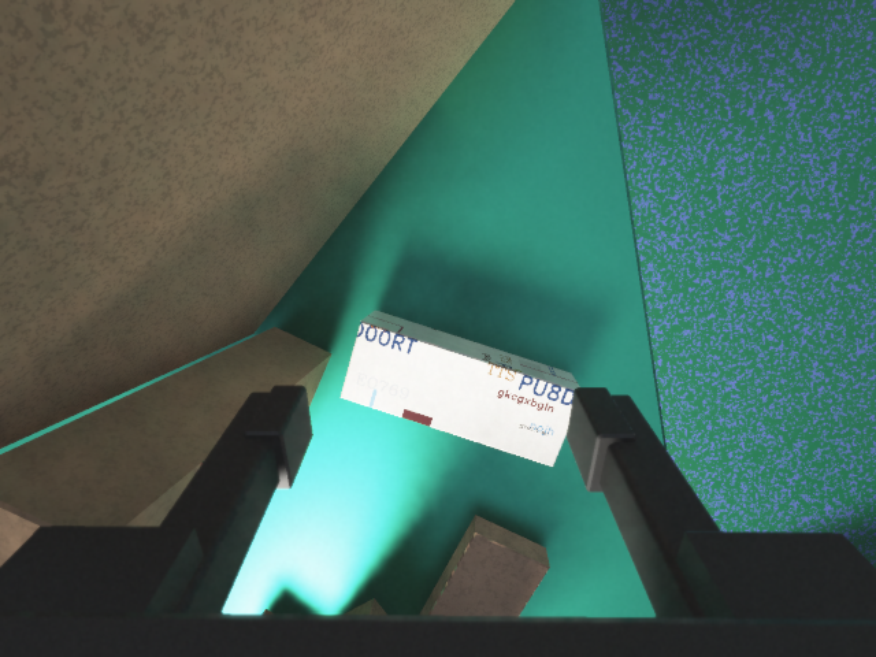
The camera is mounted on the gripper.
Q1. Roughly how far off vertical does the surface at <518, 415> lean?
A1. 90 deg

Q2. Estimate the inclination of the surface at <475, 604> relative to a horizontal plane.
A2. 0 deg

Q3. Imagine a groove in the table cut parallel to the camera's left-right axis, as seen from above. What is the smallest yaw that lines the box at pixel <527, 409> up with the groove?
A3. 17 deg

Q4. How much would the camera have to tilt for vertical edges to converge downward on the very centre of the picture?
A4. 13 deg

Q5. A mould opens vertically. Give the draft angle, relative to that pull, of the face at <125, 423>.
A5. 0 deg

